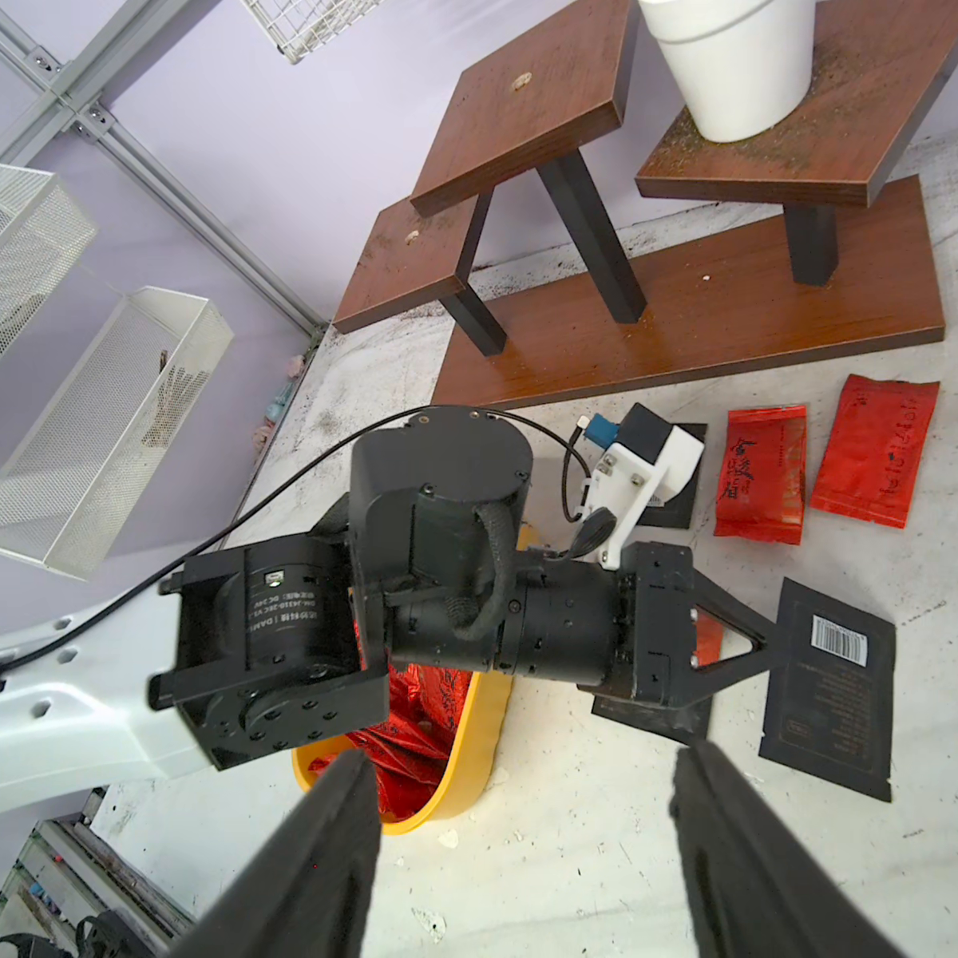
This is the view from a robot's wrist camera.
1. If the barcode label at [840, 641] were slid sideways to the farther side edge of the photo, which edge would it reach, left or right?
left
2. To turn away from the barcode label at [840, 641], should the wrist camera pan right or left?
left
